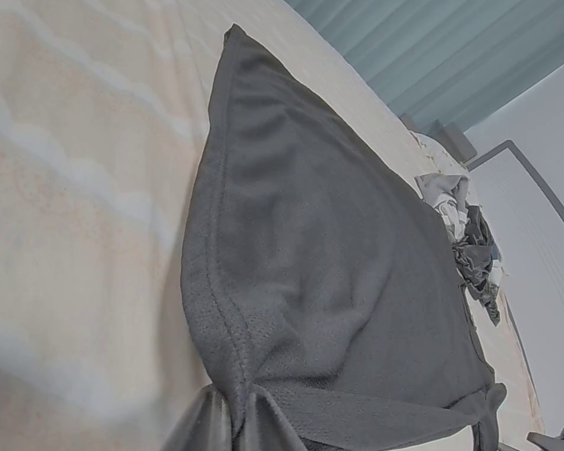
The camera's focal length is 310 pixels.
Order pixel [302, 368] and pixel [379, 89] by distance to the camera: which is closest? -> pixel [302, 368]
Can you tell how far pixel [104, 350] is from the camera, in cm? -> 9.0 centimetres
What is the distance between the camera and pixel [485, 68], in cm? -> 158.2 centimetres
